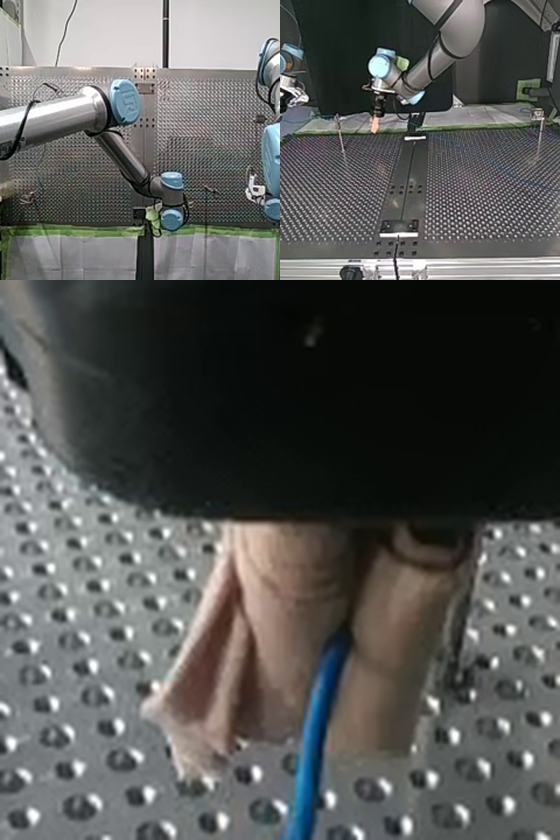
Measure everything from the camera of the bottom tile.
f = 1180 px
1. Which would the camera see as farther away: pixel 59,655 or pixel 231,811? Answer in JSON.
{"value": "pixel 59,655"}
2. Estimate the true distance between pixel 348,834 and pixel 371,783. [millimeters] Answer in JSON.
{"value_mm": 21}
3. Pixel 80,550 is how far from the camera, in millimeters? Answer in JSON.
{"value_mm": 388}
